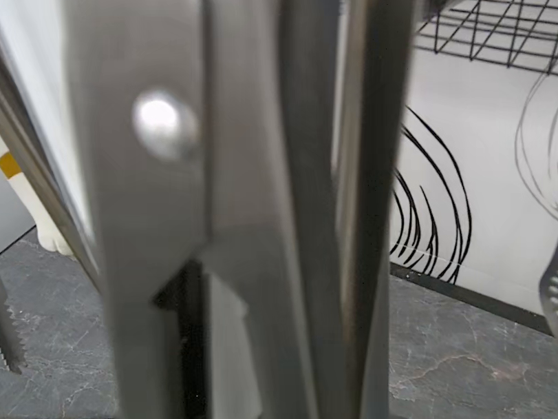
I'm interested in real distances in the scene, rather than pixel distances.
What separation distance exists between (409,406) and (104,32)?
15.47 inches

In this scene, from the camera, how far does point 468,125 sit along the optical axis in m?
0.391

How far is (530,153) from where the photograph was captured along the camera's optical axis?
1.216 feet

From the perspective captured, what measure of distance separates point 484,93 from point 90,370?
1.434ft

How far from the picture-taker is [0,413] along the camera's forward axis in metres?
0.455

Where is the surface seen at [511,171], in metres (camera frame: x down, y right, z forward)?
(-0.030, 0.204, 0.389)

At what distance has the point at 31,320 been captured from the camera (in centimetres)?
53.7

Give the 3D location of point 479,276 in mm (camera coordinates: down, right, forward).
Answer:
(66, 214, 467)

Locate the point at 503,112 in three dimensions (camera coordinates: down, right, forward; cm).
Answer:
(-7.2, 18.3, 36.9)

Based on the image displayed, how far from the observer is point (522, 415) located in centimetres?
35.3

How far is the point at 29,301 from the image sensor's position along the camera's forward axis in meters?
0.559

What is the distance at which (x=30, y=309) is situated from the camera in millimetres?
549

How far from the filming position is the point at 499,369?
1.268 feet

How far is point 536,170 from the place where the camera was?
37.4cm
